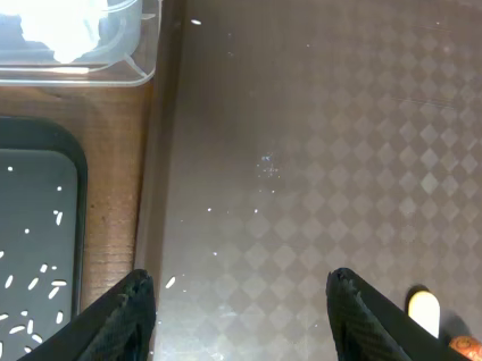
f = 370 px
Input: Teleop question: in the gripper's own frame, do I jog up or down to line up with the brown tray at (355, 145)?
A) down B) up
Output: A
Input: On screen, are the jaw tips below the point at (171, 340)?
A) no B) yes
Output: A
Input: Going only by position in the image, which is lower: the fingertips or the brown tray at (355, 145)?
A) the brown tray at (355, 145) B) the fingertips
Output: B
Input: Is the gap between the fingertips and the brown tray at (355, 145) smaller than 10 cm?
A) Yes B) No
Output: B
